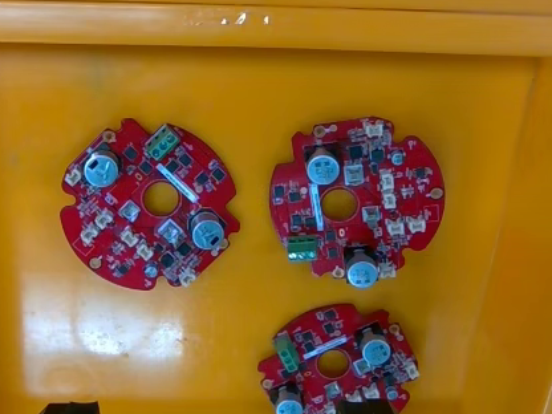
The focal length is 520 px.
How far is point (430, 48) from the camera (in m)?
0.20
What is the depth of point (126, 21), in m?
0.19
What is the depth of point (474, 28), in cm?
19.4
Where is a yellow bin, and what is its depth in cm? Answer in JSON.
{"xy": [76, 357], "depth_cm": 32.0}
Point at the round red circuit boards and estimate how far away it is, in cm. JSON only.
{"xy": [149, 205], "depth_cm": 28.1}
